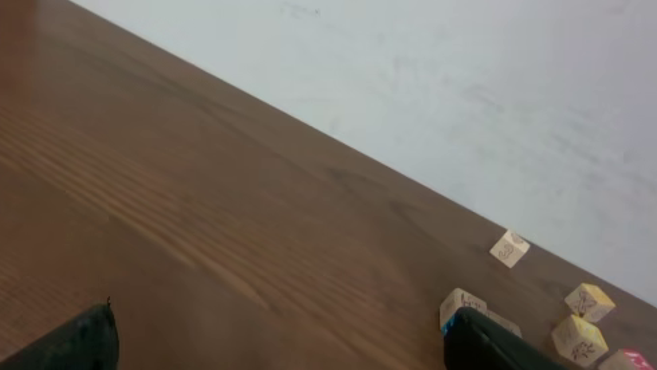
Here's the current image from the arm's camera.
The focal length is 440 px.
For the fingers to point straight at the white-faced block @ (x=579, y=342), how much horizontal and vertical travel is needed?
Right by 283 mm, then down by 252 mm
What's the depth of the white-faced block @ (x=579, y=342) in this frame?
411 mm
